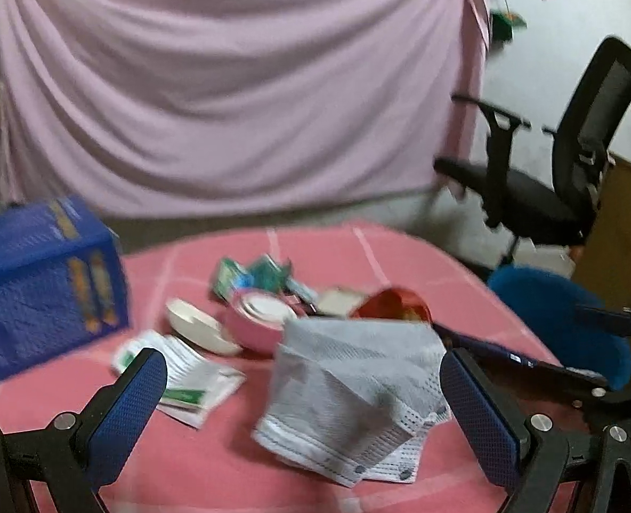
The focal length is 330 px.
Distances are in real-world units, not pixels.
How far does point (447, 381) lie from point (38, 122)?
3.889 ft

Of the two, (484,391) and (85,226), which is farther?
(85,226)

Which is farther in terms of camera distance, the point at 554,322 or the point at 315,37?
the point at 315,37

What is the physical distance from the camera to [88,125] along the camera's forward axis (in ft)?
2.529

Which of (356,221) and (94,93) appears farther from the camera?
(356,221)

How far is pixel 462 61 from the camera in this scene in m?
0.993

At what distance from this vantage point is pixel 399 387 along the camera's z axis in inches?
5.33

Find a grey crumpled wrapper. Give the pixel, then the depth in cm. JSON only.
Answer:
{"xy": [352, 389], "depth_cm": 13.4}

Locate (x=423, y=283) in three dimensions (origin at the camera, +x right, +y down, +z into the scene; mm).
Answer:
(111, 28, 323)

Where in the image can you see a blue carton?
(6,309)

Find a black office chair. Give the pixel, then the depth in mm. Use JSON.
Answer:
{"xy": [565, 165], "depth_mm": 562}

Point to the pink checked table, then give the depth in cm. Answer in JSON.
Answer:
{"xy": [245, 512], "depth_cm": 11.5}

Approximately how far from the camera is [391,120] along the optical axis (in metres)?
1.071

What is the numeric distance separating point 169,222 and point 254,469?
111.3cm

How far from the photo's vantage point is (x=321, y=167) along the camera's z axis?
3.599 ft

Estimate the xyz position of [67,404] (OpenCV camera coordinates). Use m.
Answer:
(-0.145, 0.088, 0.137)

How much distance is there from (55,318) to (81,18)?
1033 mm

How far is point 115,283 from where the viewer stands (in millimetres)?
181

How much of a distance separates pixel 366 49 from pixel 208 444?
3.679 ft

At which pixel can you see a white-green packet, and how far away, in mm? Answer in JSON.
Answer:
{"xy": [187, 384], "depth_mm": 166}

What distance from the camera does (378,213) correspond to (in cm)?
128.6

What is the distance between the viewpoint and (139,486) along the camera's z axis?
0.368 ft

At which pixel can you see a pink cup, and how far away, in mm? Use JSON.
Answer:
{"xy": [259, 320], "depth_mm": 207}
